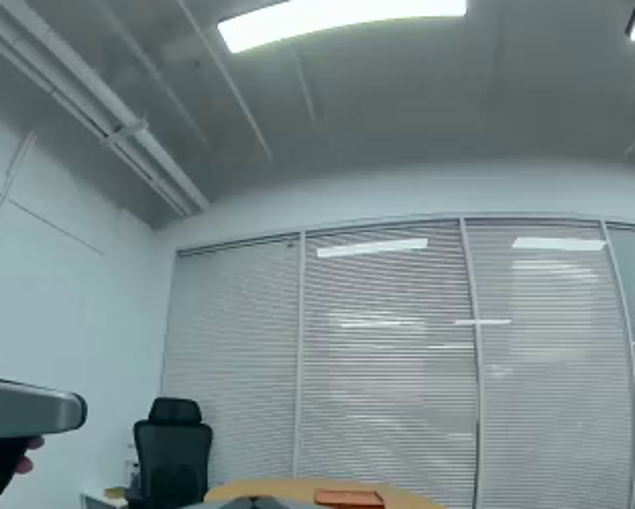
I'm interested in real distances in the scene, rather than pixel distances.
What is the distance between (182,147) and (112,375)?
2.228 m

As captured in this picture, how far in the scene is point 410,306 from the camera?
6.273ft

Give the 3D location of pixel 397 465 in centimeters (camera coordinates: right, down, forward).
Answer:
(51.0, 115.9, 148.0)

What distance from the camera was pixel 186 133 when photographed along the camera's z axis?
2840 mm

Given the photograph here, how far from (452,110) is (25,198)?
10.216 ft

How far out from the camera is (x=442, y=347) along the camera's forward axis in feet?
5.774

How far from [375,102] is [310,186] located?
101.4cm

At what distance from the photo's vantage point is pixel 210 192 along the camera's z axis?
268.3 centimetres

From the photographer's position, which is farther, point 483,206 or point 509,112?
point 509,112

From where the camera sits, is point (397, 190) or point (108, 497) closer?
point (108, 497)

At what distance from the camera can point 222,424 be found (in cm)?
175.3

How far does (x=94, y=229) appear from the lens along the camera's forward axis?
6.287 ft

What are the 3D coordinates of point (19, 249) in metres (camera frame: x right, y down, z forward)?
(-1.647, -0.156, 1.304)

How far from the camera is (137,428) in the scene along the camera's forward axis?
4.716 feet

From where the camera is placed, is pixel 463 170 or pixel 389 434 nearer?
pixel 389 434

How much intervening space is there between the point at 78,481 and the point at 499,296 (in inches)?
115.06

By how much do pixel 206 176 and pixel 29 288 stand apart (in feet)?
5.922

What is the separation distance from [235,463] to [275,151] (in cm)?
248.5

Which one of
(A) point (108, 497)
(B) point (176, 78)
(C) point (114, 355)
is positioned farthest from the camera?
(B) point (176, 78)

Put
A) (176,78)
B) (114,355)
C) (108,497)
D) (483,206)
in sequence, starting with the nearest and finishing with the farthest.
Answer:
(108,497)
(114,355)
(483,206)
(176,78)

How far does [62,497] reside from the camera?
1.036 metres

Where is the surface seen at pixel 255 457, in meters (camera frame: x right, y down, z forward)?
(-0.368, 1.260, 1.618)

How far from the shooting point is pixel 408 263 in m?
2.046
